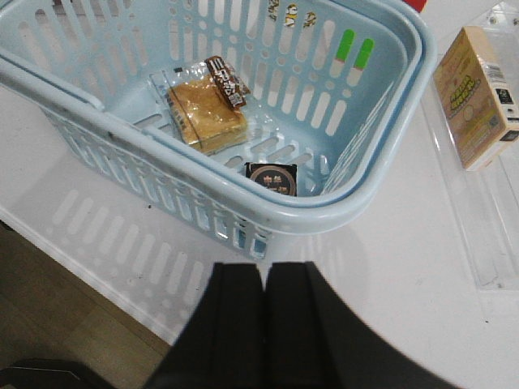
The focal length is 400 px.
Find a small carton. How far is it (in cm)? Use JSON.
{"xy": [478, 97], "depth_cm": 45.0}
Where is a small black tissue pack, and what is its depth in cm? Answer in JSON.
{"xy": [272, 177], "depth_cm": 40.9}
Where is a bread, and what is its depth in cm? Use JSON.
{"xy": [208, 112], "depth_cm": 42.5}
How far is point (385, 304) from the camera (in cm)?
39.4
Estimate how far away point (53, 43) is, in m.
0.348
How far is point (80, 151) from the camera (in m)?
0.388
